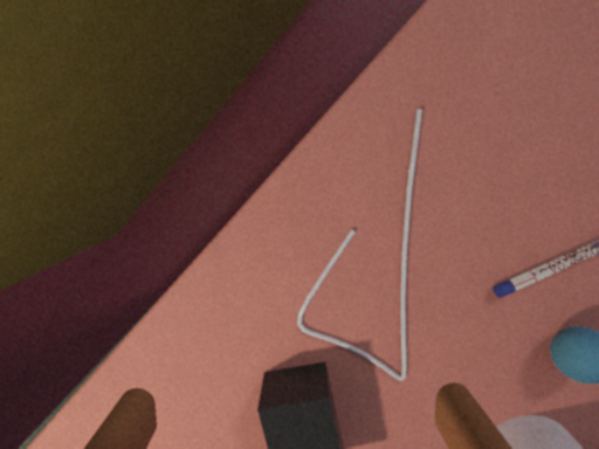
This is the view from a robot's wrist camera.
[request] What distance is there between the spot at pixel x=67, y=175 and the ball seen at x=577, y=353? Tell me briefly.
[reply] ~660 mm
[request] What distance is there between the pencil seen at x=546, y=270 and the block seen at x=298, y=408? Tell me briefly.
[reply] ~219 mm
[request] What distance is there between the spot at pixel x=321, y=366 and the spot at pixel x=510, y=46? Tell me briefly.
[reply] ~285 mm
[request] What distance is there between the spot at pixel x=421, y=28 and the spot at pixel x=287, y=429? Tell me briefly.
[reply] ~310 mm
[request] What distance is there between the spot at pixel x=176, y=158 and the spot at pixel x=176, y=223? Tell me briefly.
[reply] ~199 mm
